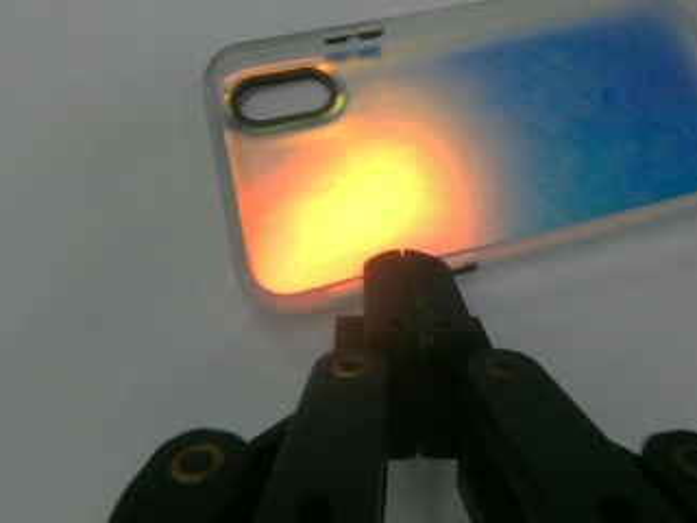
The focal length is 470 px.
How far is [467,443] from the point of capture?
7.1 centimetres

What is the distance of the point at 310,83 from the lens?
13.1cm

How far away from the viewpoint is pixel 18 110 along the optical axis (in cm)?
13.5

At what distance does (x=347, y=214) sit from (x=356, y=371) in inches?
1.73

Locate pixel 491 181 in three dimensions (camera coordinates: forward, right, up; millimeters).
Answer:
(108, 33, 18)

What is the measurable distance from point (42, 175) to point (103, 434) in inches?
2.81

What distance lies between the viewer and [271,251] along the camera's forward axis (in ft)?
0.365

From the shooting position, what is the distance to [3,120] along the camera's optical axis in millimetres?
134

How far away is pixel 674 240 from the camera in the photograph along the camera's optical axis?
0.391 ft

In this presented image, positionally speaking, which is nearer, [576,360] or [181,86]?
[576,360]

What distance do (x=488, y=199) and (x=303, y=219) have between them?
0.042 metres

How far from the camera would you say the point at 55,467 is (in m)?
0.106

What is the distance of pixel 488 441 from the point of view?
0.199 feet

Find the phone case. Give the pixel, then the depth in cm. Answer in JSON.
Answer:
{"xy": [504, 142], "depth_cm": 11.2}

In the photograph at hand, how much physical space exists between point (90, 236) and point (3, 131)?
43 millimetres

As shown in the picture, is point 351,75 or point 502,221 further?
point 351,75

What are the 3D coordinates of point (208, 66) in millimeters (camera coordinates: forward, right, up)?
(137, -41, 57)
